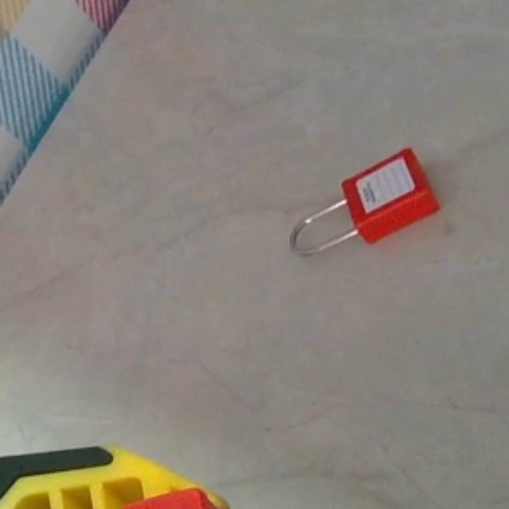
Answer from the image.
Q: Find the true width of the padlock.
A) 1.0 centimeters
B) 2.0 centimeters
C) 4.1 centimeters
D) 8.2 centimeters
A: C)
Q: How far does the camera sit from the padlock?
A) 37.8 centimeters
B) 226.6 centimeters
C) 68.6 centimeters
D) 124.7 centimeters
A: A)
